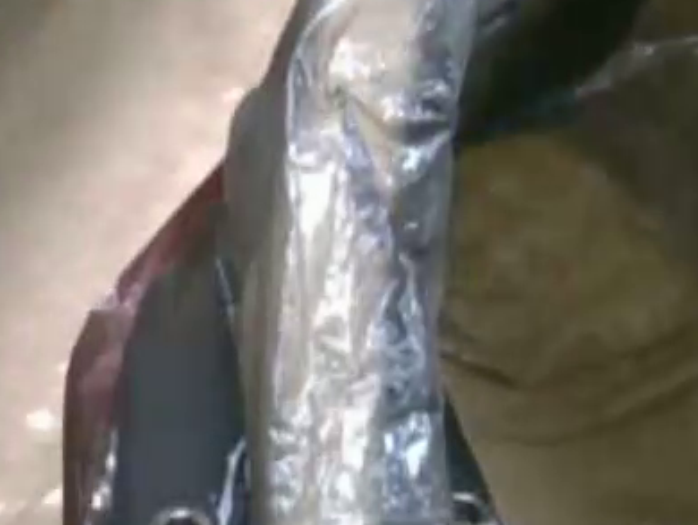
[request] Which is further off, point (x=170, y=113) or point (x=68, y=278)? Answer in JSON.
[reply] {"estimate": "point (x=170, y=113)"}
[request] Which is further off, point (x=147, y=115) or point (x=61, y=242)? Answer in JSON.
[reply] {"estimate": "point (x=147, y=115)"}
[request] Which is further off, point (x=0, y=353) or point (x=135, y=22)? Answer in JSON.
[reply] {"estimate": "point (x=135, y=22)"}
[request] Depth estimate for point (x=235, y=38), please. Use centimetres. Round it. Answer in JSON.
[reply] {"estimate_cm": 75}
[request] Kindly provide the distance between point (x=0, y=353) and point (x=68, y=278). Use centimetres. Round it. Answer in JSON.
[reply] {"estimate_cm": 7}
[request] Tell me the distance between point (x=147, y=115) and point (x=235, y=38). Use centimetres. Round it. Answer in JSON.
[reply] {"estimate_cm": 13}
